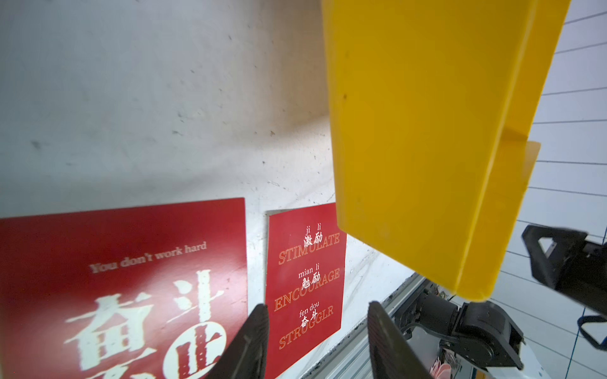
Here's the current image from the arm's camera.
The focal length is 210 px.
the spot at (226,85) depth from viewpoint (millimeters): 121
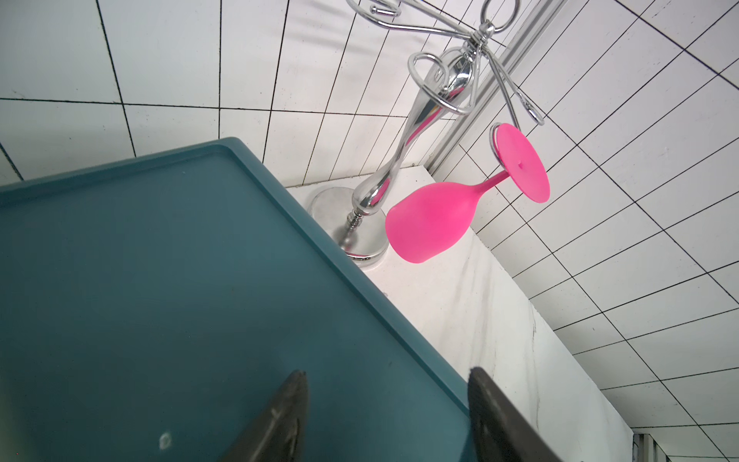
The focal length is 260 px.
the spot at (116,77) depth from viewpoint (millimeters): 215
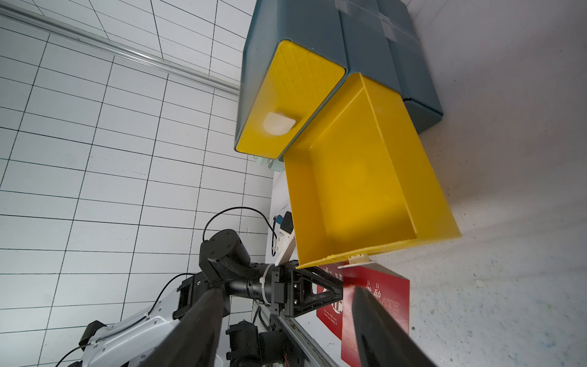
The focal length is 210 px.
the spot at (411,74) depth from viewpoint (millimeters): 248
